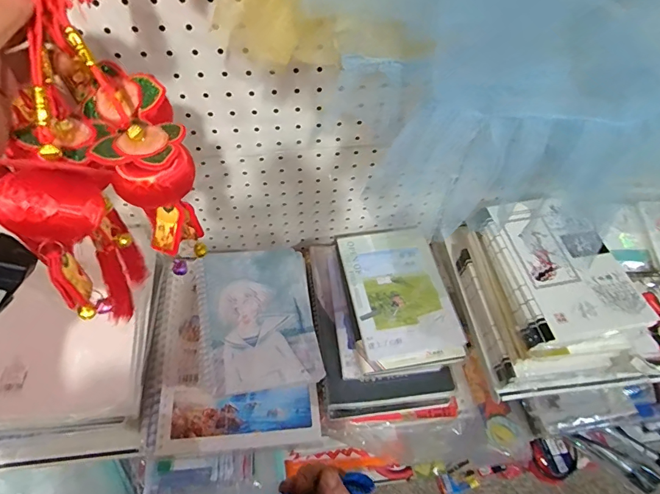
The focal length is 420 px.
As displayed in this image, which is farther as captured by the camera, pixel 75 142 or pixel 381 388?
pixel 381 388

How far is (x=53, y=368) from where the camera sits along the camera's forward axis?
1.671ft

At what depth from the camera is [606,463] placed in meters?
1.00

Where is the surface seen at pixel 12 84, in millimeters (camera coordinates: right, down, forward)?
(-196, -100, 254)

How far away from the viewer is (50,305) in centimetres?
53.6

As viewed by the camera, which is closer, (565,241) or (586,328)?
(586,328)

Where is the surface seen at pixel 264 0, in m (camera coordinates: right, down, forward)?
(-0.060, -0.224, 0.380)

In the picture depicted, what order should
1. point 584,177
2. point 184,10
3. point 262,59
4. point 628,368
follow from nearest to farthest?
point 184,10 → point 262,59 → point 628,368 → point 584,177

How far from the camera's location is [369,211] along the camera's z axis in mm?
658

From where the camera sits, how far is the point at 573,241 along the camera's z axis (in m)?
0.55

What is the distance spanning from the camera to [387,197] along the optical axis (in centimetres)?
63.9

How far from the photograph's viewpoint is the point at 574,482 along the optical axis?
123.7 cm

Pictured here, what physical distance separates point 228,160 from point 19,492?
0.66m

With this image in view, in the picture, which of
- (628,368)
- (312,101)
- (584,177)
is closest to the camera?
(312,101)

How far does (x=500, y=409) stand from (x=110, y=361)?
695 mm

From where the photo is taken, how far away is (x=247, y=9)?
383 millimetres

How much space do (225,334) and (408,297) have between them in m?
0.26

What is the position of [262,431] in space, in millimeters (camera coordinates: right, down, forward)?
(-89, 243, 550)

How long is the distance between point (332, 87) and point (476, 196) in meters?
0.31

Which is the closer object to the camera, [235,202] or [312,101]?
[312,101]

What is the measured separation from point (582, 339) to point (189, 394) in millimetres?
498

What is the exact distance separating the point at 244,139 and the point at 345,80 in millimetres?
140

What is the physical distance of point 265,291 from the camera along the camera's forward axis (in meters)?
0.59
